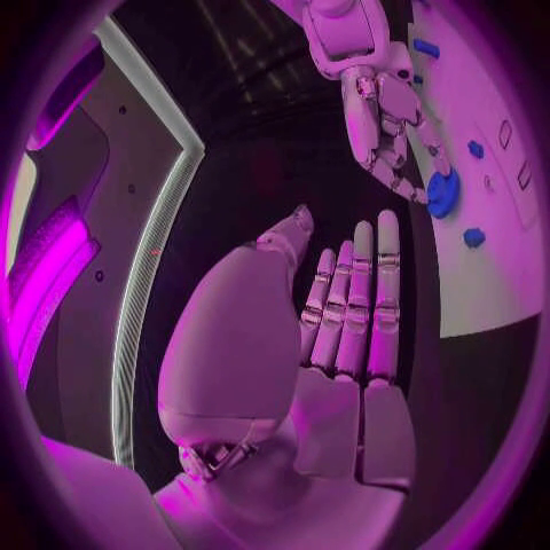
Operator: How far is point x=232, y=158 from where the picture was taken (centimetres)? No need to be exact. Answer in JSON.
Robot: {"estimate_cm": 113}
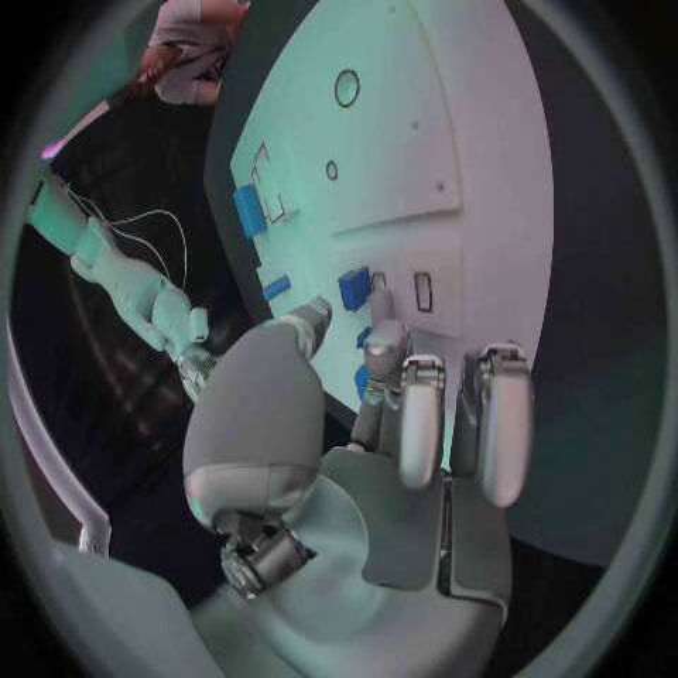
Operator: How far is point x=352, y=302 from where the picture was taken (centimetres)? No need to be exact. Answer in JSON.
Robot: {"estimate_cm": 14}
